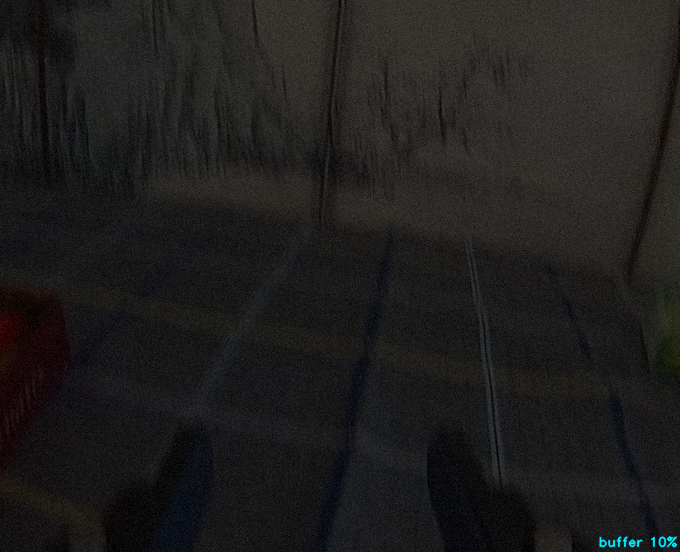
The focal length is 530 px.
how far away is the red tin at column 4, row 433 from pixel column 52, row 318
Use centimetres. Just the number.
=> 9.4
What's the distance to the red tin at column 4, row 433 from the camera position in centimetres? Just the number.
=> 25.5
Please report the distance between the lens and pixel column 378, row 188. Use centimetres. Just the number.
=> 79.5
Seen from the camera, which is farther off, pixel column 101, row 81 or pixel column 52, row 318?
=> pixel column 101, row 81
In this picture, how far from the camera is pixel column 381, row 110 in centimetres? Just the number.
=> 75.0
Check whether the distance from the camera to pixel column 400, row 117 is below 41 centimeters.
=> No.
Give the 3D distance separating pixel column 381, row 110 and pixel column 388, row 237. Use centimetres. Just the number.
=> 21.4
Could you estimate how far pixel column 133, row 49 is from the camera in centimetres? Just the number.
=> 73.5
